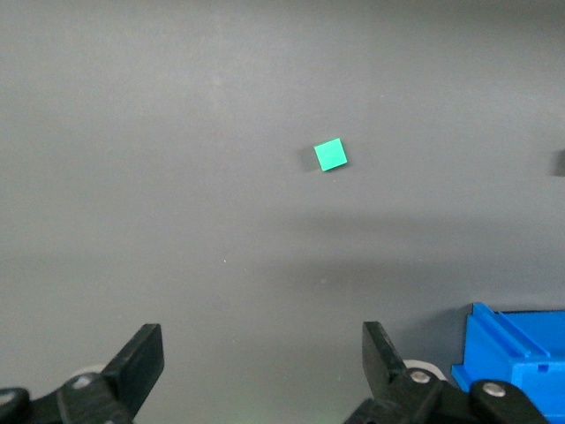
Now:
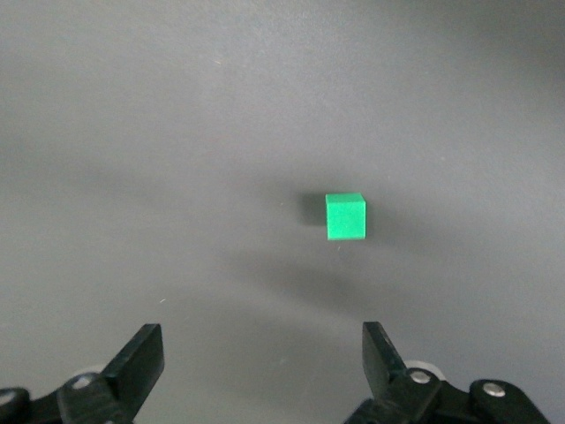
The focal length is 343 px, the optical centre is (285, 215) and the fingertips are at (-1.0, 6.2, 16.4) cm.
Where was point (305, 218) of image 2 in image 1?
[302, 167]
